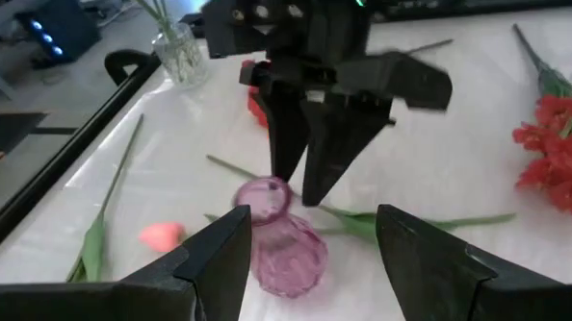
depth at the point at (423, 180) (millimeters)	304
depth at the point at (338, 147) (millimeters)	205
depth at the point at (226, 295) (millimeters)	77
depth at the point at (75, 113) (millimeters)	2360
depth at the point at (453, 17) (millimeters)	486
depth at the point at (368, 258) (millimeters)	264
